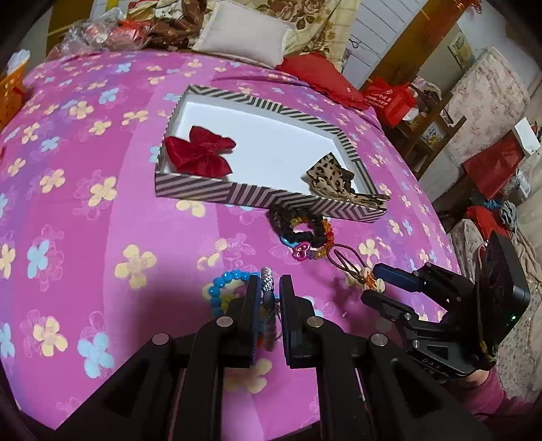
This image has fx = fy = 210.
Q: Which is further into the scene, the spot at pixel <231, 243> or the spot at pixel <422, 362>?
A: Between the spot at pixel <231, 243> and the spot at pixel <422, 362>, the more distant from the lens is the spot at pixel <231, 243>.
Q: checking depth order, the spot at pixel <165, 177> or the spot at pixel <333, 180> nearer the camera?
A: Between the spot at pixel <165, 177> and the spot at pixel <333, 180>, the one more in the foreground is the spot at pixel <165, 177>.
Q: the spot at pixel <352, 81> further than 800 mm from cam
A: Yes.
Q: Which lies at the greater depth: the spot at pixel <250, 218> or the spot at pixel <144, 321>?
A: Of the spot at pixel <250, 218> and the spot at pixel <144, 321>, the camera is farther from the spot at pixel <250, 218>.
Q: Not the pixel distance, the real one: how far is the spot at pixel <165, 177> from the spot at pixel <144, 321> in millimetres? Roughly is fine.
A: The spot at pixel <144, 321> lies at a distance from the spot at pixel <165, 177> of about 127 mm.
